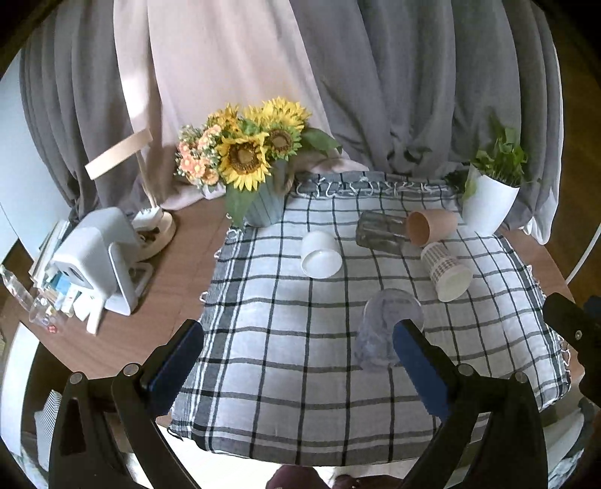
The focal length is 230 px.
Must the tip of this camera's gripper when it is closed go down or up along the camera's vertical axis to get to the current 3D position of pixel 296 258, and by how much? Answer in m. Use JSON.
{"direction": "up", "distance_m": 0.029}

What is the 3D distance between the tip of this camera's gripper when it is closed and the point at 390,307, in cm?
12.4

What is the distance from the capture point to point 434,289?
35.5cm

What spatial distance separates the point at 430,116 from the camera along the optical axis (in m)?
0.392

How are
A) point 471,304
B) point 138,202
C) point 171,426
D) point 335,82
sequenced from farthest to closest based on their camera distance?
1. point 138,202
2. point 335,82
3. point 471,304
4. point 171,426

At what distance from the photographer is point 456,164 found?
0.530 metres

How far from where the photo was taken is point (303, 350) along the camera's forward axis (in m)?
0.311

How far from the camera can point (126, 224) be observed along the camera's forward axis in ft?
1.152

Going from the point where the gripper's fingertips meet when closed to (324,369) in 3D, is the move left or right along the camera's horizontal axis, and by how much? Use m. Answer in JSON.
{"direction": "right", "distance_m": 0.036}

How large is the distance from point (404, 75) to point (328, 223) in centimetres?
40.6

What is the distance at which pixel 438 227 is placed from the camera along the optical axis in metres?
0.390

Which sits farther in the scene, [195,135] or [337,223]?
[337,223]

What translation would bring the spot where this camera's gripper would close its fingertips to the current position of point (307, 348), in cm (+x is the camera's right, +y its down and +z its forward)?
(1.4, 9.9, 18.1)

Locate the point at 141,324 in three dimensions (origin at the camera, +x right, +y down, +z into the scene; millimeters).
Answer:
(-304, 134, 359)

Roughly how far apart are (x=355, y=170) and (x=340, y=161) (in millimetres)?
49

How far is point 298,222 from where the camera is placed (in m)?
0.519

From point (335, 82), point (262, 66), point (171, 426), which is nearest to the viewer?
point (171, 426)

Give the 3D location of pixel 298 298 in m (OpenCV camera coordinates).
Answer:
(0.000, 0.071, 0.374)

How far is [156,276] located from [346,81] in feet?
1.985

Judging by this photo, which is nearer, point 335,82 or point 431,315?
point 431,315

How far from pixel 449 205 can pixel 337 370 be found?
1.706 feet

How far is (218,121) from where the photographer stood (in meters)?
0.334

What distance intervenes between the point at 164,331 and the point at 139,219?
34.6cm

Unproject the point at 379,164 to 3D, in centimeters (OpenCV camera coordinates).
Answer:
(21.8, -24.2, 55.7)

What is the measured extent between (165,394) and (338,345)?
0.911 feet

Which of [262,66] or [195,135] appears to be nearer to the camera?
[195,135]

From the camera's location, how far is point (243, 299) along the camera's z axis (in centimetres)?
38.2
